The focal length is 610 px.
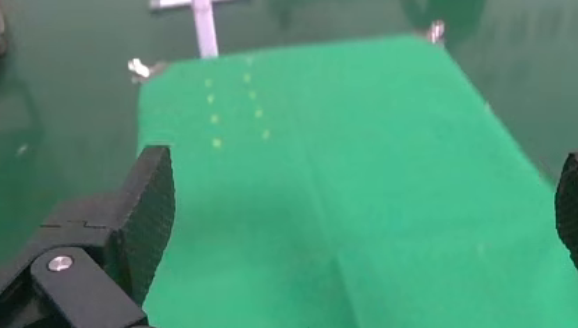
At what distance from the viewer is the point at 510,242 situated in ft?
2.67

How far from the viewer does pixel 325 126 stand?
3.510ft

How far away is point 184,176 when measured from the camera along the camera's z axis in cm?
101.8

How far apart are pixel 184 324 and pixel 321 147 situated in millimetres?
380

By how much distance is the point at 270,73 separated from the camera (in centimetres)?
123.1

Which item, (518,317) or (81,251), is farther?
(518,317)

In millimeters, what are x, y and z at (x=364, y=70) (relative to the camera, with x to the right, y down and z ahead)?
(151, -186, 1194)

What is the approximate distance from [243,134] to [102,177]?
126.7cm

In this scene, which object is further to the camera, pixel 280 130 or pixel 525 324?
pixel 280 130

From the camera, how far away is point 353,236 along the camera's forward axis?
866mm

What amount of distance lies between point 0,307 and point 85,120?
252.5 cm

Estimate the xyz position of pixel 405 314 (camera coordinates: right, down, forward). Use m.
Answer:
(0.146, 0.186, 0.754)

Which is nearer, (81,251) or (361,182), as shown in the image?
(81,251)

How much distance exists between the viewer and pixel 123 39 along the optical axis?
3008 millimetres

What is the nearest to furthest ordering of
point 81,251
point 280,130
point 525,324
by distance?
point 81,251, point 525,324, point 280,130

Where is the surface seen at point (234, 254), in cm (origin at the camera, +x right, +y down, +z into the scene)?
(-7.5, 12.6, 86.8)

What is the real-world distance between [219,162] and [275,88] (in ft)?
0.75

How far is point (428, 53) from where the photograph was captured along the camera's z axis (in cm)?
121.8

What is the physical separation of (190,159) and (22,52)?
2.30 metres

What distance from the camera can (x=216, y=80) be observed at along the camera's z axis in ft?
4.06

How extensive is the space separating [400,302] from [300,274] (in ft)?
0.46

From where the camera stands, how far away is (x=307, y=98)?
1144mm

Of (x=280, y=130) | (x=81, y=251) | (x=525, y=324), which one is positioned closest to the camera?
(x=81, y=251)
